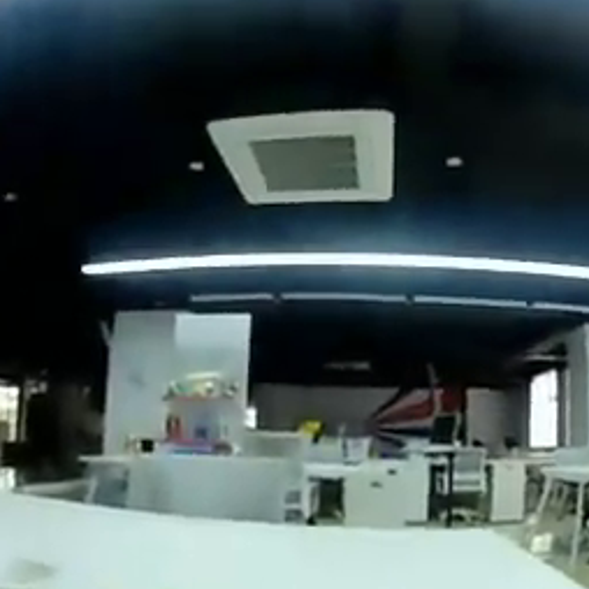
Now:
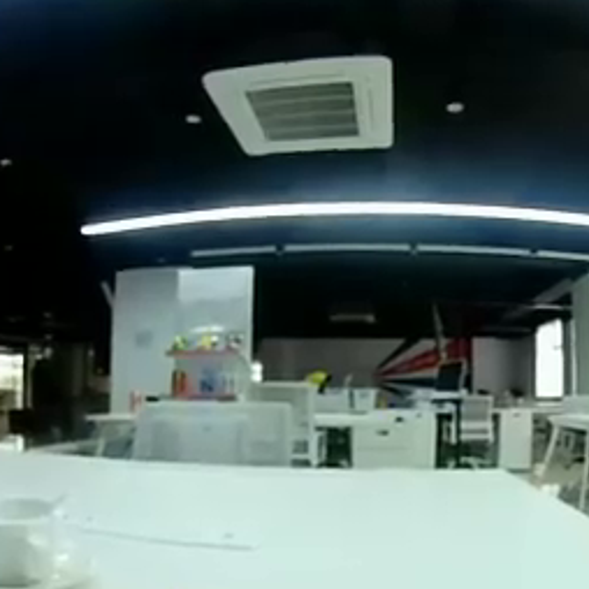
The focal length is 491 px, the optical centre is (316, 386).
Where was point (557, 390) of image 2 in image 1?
[551, 441]
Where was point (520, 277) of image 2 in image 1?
[516, 328]
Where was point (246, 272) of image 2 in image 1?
[244, 318]
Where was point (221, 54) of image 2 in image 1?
[226, 103]
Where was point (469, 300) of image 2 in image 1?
[464, 350]
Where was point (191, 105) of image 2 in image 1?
[195, 152]
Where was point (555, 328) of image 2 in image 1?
[550, 378]
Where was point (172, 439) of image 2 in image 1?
[165, 484]
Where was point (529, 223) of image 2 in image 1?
[525, 276]
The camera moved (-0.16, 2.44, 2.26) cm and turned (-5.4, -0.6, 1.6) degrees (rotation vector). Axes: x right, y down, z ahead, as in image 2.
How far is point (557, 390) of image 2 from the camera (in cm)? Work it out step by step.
Same point in image 1: (551, 441)
Lens distortion: too large to triangulate
Depth by eye ≈ 520.8 cm
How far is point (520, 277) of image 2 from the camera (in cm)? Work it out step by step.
Same point in image 1: (516, 328)
Lens distortion: too large to triangulate
Depth by eye ≈ 528.4 cm
